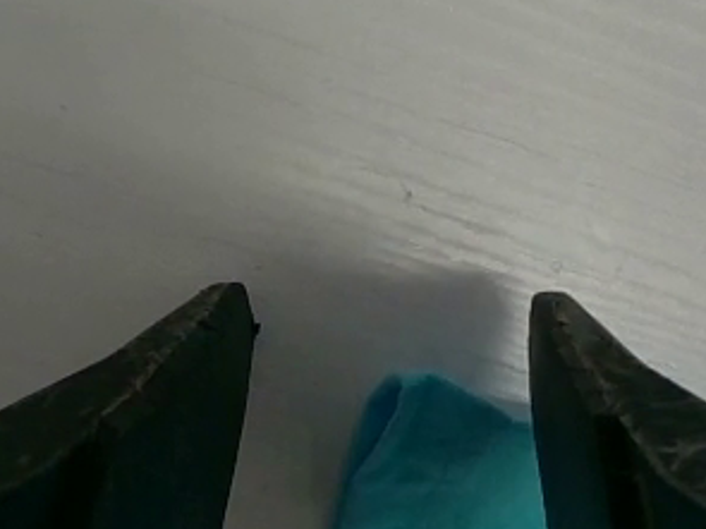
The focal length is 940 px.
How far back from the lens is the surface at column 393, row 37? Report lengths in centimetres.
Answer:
15.5
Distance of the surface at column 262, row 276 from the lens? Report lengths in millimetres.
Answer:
154
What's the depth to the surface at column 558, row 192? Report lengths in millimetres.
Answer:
161
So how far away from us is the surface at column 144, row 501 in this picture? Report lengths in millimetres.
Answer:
94
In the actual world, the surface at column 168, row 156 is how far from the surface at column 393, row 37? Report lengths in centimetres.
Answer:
4.2
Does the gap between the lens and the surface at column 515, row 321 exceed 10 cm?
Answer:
Yes
